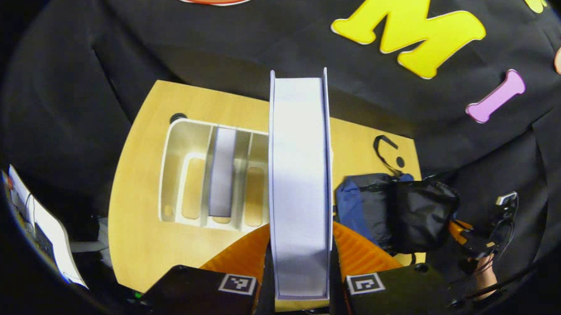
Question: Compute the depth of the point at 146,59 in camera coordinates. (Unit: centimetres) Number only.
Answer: 49.5

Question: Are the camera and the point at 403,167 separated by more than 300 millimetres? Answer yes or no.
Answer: yes

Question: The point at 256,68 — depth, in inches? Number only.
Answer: 21.6

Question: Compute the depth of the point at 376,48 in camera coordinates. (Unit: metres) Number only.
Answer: 0.406

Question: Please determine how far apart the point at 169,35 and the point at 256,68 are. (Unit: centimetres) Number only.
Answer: 30.8

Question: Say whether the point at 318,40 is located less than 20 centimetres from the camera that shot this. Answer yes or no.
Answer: no

